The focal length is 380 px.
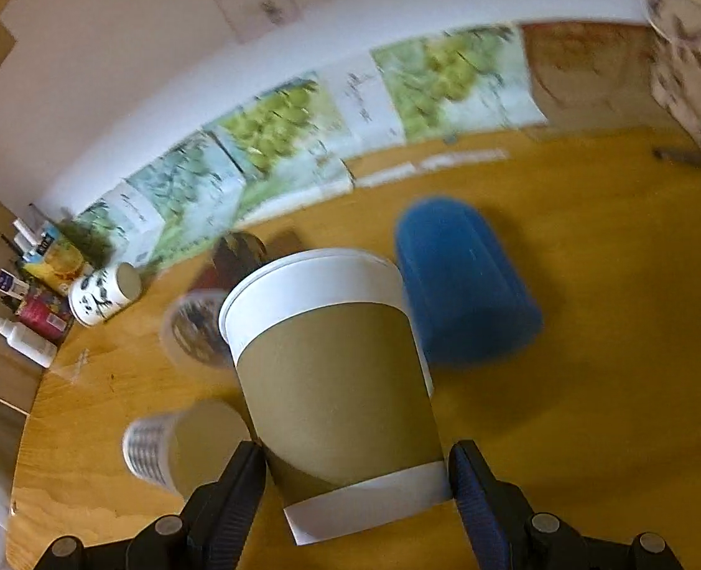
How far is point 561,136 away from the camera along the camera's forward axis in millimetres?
317

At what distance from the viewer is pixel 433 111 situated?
397mm

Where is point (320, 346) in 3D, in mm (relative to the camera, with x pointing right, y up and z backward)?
(-8, -17, -105)

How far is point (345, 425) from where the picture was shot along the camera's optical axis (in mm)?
98

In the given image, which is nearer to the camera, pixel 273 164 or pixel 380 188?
pixel 380 188

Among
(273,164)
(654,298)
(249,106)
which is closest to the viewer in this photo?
(654,298)

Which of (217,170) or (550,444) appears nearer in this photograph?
(550,444)

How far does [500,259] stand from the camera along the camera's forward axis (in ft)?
0.65

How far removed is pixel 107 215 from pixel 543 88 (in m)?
0.62

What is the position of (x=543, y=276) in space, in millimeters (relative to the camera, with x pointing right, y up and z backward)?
(130, 10, -239)

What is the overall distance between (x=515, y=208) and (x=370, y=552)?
10.52 inches

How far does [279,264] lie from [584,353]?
0.613ft

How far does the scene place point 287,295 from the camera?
0.363ft

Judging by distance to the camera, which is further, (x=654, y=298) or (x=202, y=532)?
(x=654, y=298)

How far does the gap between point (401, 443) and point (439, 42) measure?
0.38 meters

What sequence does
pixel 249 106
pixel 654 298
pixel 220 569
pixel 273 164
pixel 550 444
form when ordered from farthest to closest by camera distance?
pixel 273 164 > pixel 249 106 > pixel 654 298 > pixel 550 444 > pixel 220 569

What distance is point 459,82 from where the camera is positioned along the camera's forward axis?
36.5cm

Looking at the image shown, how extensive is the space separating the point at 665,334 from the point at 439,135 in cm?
29.3

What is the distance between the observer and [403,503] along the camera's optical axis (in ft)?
0.30

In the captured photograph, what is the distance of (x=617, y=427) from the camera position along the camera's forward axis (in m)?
0.16

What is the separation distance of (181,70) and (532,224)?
389 millimetres

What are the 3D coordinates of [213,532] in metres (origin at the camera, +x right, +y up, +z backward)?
(-0.032, -0.054, -0.069)

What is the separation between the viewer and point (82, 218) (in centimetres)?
51.6
